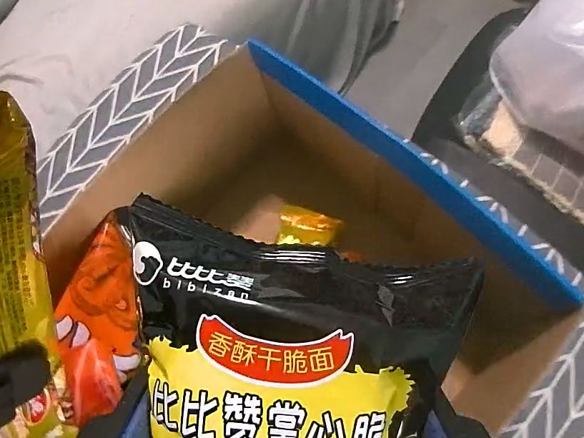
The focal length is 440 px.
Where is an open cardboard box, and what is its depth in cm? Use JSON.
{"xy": [360, 175], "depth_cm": 25.5}
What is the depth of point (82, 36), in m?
0.742
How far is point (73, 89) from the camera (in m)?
0.706
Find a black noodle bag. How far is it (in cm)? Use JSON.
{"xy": [289, 419], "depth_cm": 9.8}
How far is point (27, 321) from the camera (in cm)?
13.2
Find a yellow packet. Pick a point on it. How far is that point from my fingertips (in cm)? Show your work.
Where the fingertips would meet: at (288, 389), depth ≈ 12.9 cm
Yellow packet: at (310, 229), depth ≈ 27.4 cm
Forward = object depth - fingertip depth = 27.4 - 12.9 = 14.5 cm
Right of the fingertips ≈ 1.5 cm
Down from the fingertips ≈ -6.0 cm
Straight-line distance = sqrt(forward^2 + right^2 + down^2) = sqrt(14.5^2 + 1.5^2 + (-6.0)^2) = 15.8 cm
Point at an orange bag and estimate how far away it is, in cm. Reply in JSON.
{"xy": [96, 318], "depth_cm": 22.7}
